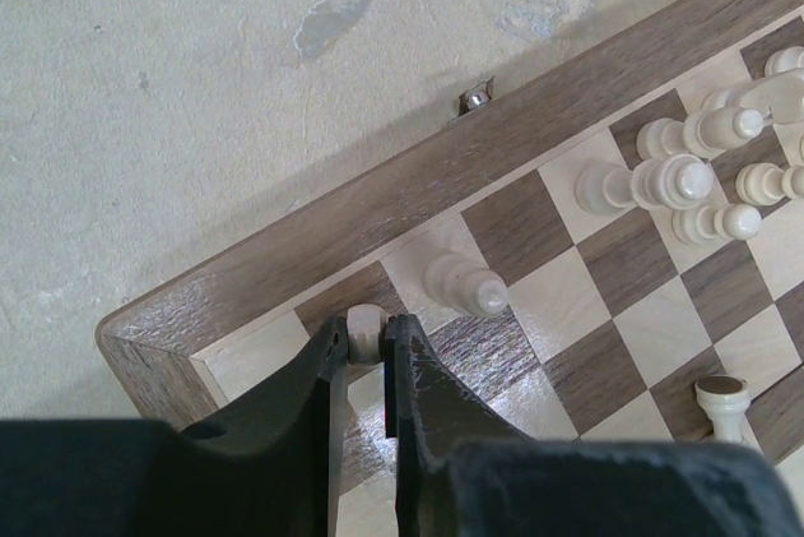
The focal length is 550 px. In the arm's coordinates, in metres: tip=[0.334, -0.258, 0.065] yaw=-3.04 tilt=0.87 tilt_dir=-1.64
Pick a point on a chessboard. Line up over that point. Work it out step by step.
Chessboard: pixel (796, 308)
Going straight down, the gripper lands at: (355, 308)
Gap right in the image ~ 0.166 m
Gap up in the image ~ 0.000 m
Image right, in the arm's axes = (cos(yaw), sin(yaw)) = (cos(-3.04), sin(-3.04)) = (-0.995, -0.101)
Image up, in the arm's axes = (-sin(yaw), cos(yaw)) = (0.101, -0.995)
Move = gap right * image right + gap up * image up = 0.166 * (-0.995, -0.101) + 0.000 * (0.101, -0.995) = (-0.165, -0.017) m
Goal = tip + move = (0.334, -0.258) + (-0.165, -0.017) = (0.169, -0.275) m
Distance to move = sqrt((-0.165)**2 + (-0.017)**2) = 0.166 m
Lined up before moving (within 0.02 m)? 0.166 >= 0.02, so no
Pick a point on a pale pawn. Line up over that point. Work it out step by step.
Pale pawn: pixel (767, 183)
Going straight down, the gripper lands at: (355, 308)
Gap right in the image ~ 0.140 m
Gap up in the image ~ 0.046 m
Image right, in the arm's axes = (cos(yaw), sin(yaw)) = (cos(-3.04), sin(-3.04)) = (-0.995, -0.101)
Image up, in the arm's axes = (-sin(yaw), cos(yaw)) = (0.101, -0.995)
Move = gap right * image right + gap up * image up = 0.140 * (-0.995, -0.101) + 0.046 * (0.101, -0.995) = (-0.135, -0.060) m
Goal = tip + move = (0.334, -0.258) + (-0.135, -0.060) = (0.199, -0.318) m
Distance to move = sqrt((-0.135)**2 + (-0.060)**2) = 0.148 m
Lined up before moving (within 0.02 m)? 0.148 >= 0.02, so no
